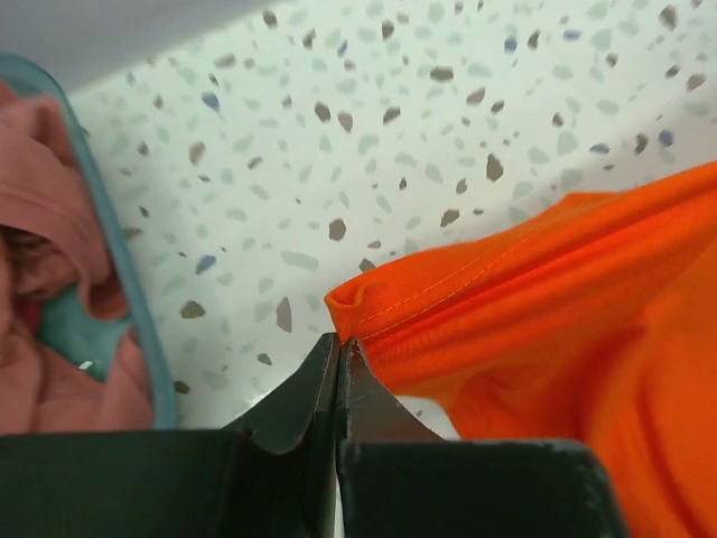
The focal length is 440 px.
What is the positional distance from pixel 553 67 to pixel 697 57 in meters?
0.13

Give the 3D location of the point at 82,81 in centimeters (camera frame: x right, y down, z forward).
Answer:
(-26.9, -18.1, 40.9)

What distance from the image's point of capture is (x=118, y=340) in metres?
0.33

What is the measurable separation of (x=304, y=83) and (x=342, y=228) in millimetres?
146

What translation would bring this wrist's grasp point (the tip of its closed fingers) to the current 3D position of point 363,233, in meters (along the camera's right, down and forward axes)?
(0.006, -0.056, 0.205)

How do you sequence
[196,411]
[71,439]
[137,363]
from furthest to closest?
[196,411], [137,363], [71,439]

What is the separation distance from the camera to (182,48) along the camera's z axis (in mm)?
412

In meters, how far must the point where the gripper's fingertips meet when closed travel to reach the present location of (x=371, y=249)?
0.20

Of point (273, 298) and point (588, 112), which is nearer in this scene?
point (273, 298)

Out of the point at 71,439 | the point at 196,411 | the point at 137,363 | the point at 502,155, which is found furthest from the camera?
the point at 502,155

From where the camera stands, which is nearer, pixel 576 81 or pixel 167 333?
pixel 167 333

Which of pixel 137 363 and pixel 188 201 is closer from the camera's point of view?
pixel 137 363

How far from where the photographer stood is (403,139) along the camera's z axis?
0.37 m

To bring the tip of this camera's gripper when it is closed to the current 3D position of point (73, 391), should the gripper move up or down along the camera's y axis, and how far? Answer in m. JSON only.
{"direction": "down", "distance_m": 0.059}

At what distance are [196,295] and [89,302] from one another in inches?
2.89

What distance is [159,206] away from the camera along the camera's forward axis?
1.208 feet

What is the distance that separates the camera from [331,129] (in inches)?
14.98

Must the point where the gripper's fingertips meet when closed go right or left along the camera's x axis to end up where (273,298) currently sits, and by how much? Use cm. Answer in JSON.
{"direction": "left", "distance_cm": 6.4}

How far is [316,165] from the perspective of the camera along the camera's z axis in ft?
1.22

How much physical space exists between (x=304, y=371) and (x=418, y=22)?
1.316 feet

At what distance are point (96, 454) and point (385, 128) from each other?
375 millimetres

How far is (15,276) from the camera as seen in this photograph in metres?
0.31

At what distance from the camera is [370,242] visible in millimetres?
351

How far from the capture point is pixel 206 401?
0.32m

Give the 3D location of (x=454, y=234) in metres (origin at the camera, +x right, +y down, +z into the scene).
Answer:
(0.071, -0.030, 0.349)

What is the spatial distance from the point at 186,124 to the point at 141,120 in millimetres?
43

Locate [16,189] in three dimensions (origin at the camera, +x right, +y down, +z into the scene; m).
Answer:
(-0.215, -0.051, 0.265)
